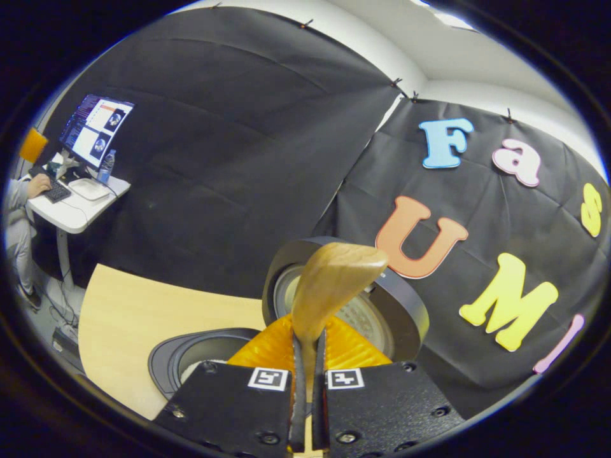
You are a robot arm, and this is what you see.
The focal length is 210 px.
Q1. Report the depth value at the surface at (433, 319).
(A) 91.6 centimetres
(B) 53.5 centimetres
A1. (B)

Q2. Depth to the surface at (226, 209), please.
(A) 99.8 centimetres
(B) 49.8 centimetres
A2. (A)

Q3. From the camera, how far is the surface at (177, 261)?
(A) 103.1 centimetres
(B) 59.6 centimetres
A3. (A)

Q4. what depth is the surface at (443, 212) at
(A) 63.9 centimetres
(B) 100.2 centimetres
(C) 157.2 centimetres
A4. (A)

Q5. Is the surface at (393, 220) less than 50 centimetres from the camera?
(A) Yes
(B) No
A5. (B)

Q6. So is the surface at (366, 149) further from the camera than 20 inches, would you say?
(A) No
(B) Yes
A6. (B)

